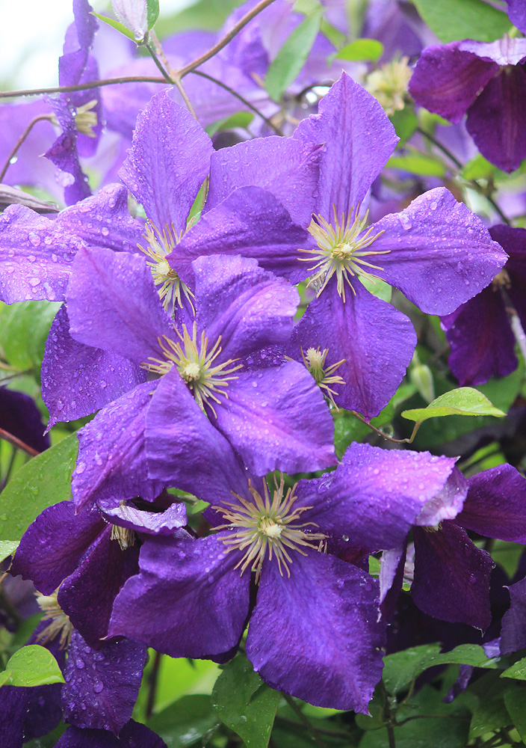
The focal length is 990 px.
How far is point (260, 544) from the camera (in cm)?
34.3
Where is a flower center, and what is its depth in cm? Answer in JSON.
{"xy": [267, 529], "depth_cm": 33.3}
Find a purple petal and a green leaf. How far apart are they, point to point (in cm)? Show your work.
Purple petal: pixel (374, 494), depth: about 31.8 cm
Green leaf: pixel (427, 659), depth: about 38.9 cm
Offset across the image: about 7.9 cm
Depth offset = 38.9 - 31.8 = 7.1 cm
Distance = sqrt(offset across the image^2 + depth offset^2) = sqrt(7.9^2 + 7.1^2) = 10.6 cm
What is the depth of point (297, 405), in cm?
30.8
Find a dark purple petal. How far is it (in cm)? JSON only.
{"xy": [318, 631], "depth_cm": 32.3}
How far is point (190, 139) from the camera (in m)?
0.354
